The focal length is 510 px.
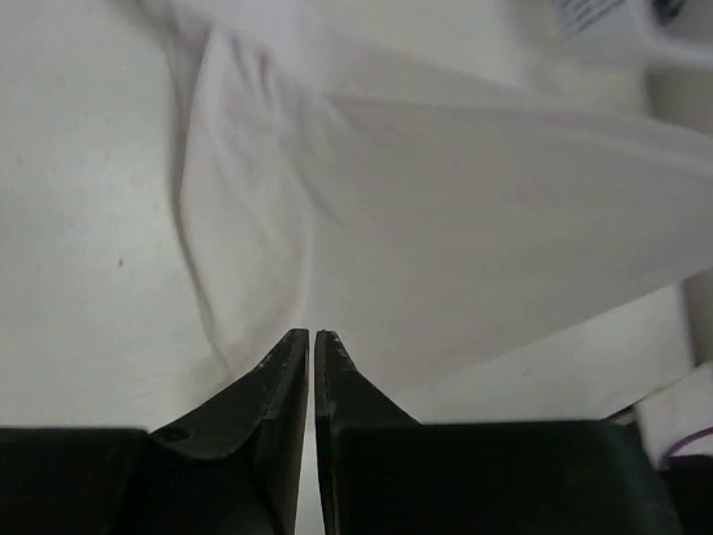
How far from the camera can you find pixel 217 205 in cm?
29.9

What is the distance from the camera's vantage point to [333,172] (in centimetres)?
33.7

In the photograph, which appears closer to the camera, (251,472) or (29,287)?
(251,472)

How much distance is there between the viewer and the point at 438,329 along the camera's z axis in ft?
1.243

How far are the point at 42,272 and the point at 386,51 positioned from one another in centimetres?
27.8

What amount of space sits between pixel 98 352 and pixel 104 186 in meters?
0.089

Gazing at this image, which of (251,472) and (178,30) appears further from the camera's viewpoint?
(178,30)

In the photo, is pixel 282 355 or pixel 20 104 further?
pixel 20 104

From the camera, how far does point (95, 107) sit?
26.6cm

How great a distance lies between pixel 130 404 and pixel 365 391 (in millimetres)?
214

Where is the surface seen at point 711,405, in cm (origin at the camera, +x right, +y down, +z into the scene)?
(44.2, 17.3, 64.7)

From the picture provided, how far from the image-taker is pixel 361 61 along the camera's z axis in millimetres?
367

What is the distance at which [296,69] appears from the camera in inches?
13.31

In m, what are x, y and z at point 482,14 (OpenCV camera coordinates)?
(0.107, -0.216, 0.446)

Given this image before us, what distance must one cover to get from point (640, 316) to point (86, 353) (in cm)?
53.0

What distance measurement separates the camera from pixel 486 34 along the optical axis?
1.463 feet

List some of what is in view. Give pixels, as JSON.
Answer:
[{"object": "clothes", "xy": [465, 227]}]

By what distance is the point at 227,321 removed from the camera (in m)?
0.296
